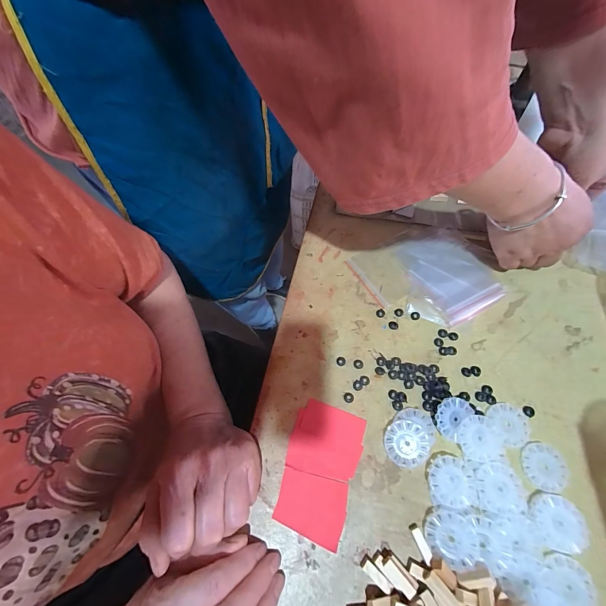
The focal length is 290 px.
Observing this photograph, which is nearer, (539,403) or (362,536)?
(362,536)

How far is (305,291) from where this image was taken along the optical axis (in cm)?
35.2

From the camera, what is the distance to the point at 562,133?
0.314 meters

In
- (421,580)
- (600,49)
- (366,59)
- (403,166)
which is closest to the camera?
(366,59)

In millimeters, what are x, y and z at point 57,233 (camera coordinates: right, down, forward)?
(-186, -53, 221)

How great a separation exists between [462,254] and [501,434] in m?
0.216

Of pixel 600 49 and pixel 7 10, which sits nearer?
pixel 7 10

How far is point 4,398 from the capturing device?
0.186 metres

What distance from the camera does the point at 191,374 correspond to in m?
0.311

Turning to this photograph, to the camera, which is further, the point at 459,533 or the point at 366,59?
the point at 459,533

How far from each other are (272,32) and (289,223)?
3.512 ft

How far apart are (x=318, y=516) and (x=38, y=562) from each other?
21.6 cm

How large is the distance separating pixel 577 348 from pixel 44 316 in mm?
501

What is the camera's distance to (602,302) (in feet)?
1.156

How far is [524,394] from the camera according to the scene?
30.3 centimetres

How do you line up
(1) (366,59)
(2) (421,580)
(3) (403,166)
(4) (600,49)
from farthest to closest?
1. (4) (600,49)
2. (2) (421,580)
3. (3) (403,166)
4. (1) (366,59)

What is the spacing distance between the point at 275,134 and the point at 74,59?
205 mm

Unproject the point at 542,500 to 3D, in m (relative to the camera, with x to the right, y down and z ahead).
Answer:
(0.207, 0.171, 0.252)

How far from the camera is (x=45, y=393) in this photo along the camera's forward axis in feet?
0.693

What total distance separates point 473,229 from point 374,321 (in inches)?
8.10

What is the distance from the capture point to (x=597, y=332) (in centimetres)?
33.5

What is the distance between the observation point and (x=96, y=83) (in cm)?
24.2

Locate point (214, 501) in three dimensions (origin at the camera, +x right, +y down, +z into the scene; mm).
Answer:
(-66, 147, 216)
